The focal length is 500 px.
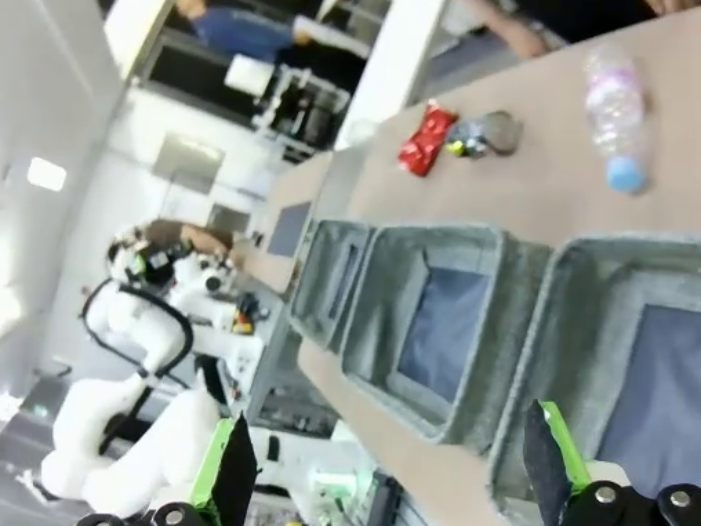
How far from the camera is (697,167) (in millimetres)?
352

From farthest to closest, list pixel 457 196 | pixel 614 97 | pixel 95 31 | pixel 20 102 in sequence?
1. pixel 95 31
2. pixel 20 102
3. pixel 457 196
4. pixel 614 97

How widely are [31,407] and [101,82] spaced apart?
3632 mm

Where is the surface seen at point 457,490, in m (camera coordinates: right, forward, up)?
(0.115, 0.500, -0.245)

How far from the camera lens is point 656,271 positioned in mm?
344

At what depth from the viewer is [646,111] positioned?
1.393ft

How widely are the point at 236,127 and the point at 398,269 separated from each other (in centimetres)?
627.4

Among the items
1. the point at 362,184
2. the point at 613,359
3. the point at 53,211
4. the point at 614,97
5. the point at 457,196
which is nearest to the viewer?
the point at 613,359

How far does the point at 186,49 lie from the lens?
6102 millimetres

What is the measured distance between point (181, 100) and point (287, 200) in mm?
4606

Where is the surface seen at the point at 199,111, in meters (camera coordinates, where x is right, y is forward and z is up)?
(-1.987, 6.278, 2.012)

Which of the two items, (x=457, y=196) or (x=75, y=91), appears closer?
(x=457, y=196)

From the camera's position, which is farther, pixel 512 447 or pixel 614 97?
pixel 614 97

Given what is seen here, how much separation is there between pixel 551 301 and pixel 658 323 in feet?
0.300

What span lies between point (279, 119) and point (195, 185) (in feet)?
5.401

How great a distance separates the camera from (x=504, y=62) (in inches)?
96.74

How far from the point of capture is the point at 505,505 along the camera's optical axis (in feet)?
1.103

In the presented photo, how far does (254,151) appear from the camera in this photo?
21.834 ft

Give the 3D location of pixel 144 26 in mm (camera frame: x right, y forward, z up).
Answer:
(-2499, 5340, 2889)

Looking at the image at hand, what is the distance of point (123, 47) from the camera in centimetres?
530.9

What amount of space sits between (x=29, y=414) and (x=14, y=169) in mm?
2834

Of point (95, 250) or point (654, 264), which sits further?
point (95, 250)

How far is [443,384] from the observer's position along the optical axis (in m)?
0.588
